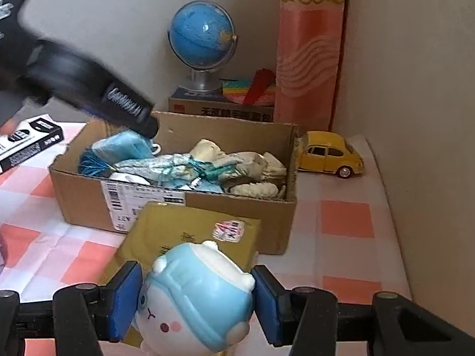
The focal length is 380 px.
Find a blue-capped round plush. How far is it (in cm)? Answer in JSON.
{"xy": [197, 306], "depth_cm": 11.6}
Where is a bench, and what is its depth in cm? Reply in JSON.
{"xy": [353, 215], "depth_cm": 37.3}
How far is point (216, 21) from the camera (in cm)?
102.2
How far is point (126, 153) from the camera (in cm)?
37.5
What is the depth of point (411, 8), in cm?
33.8
